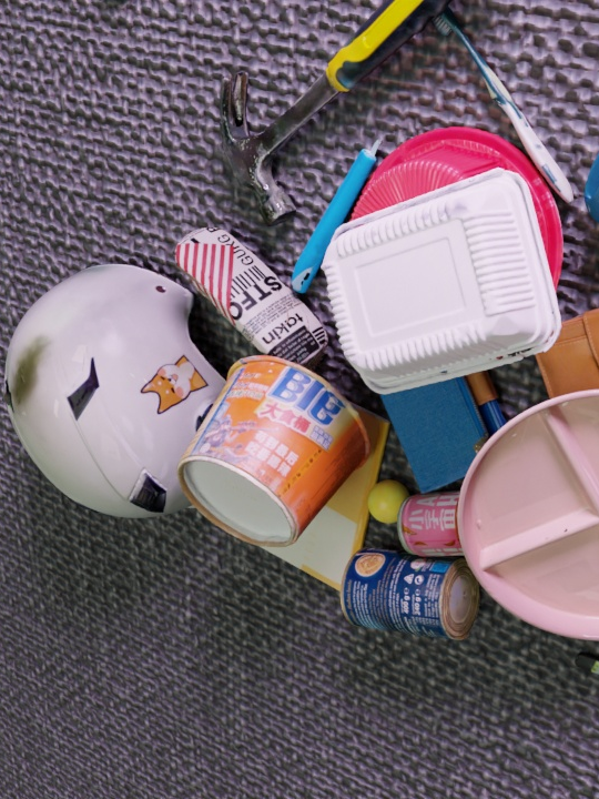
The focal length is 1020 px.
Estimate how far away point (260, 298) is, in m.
0.904
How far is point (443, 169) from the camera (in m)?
0.770
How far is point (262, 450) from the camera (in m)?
0.847
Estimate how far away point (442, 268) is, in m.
0.711
